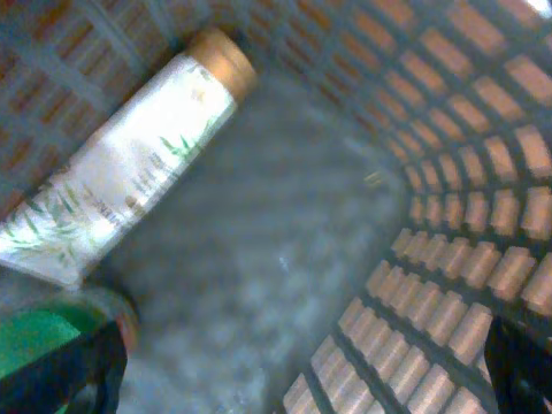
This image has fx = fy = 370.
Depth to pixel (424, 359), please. 188 mm
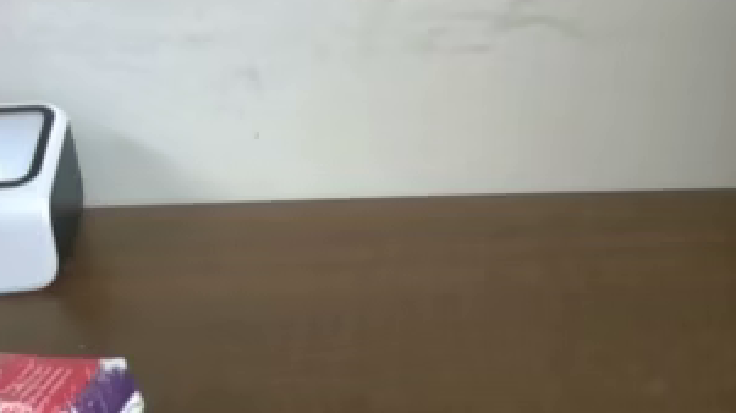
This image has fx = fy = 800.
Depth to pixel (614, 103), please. 605 mm
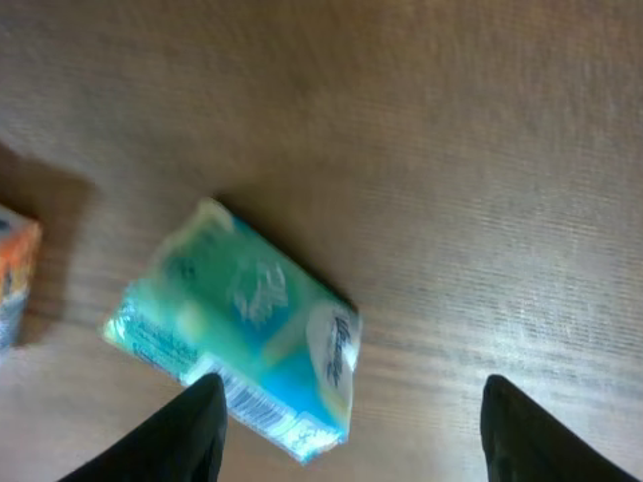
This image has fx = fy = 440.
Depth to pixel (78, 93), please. 142 mm
